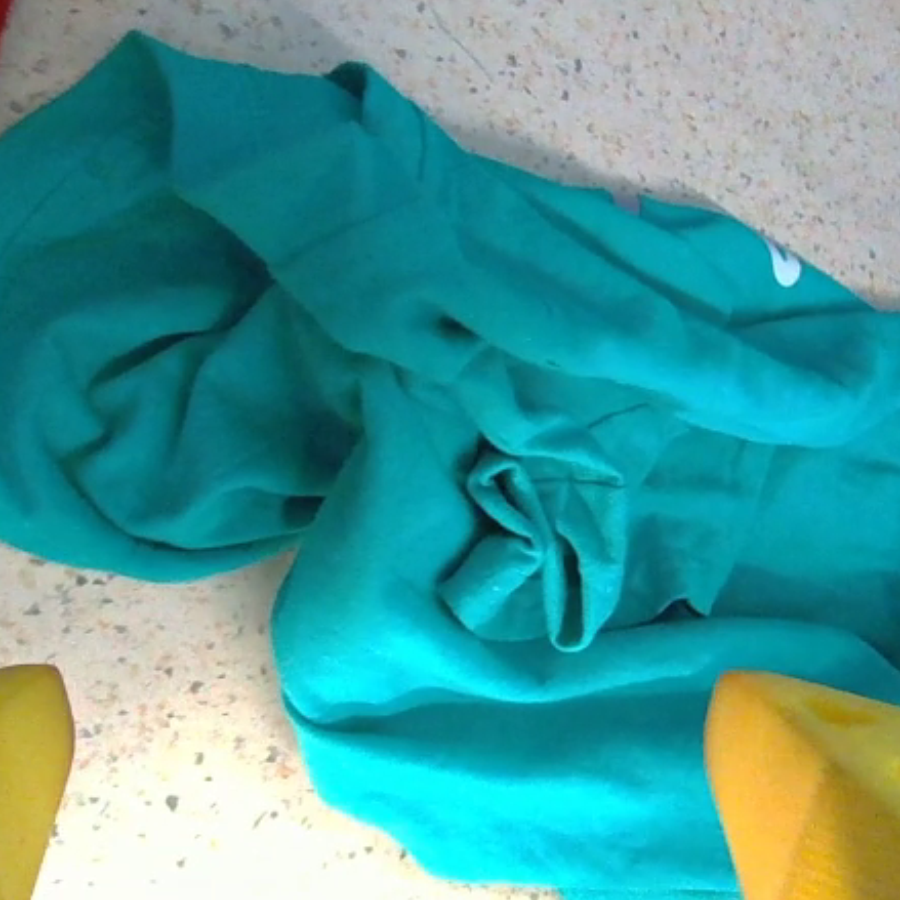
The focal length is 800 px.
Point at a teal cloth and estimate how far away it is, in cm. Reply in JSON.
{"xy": [587, 462], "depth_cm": 18.0}
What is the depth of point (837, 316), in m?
0.289
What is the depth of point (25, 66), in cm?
17.9
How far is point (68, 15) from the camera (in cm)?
18.3
